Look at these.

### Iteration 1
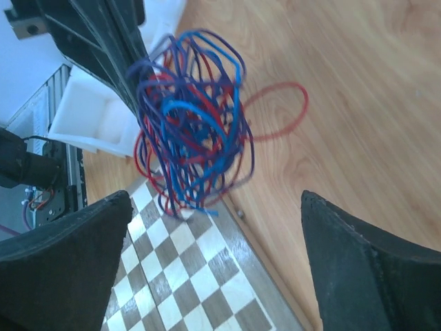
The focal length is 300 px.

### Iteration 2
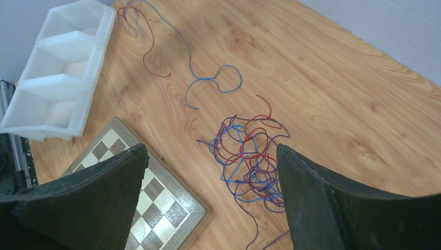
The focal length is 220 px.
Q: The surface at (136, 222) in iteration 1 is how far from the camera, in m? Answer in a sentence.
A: It's roughly 0.414 m from the lens.
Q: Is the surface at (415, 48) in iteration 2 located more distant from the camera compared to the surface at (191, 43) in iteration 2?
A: no
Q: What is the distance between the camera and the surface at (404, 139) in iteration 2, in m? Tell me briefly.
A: Around 0.326 m.
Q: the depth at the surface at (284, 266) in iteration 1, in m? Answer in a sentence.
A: It's about 0.311 m away.
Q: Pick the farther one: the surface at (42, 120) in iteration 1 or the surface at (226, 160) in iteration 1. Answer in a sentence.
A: The surface at (42, 120) in iteration 1 is deeper.
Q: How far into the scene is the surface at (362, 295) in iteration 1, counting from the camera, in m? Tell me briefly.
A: About 0.079 m from the camera.
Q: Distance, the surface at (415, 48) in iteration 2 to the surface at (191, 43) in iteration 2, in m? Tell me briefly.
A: Somewhere around 0.408 m.
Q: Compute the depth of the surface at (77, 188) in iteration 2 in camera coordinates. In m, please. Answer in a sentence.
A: It's 0.077 m away.
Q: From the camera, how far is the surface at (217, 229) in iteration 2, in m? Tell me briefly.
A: 0.357 m or so.
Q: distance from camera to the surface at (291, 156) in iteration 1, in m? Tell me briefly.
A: 0.342 m.
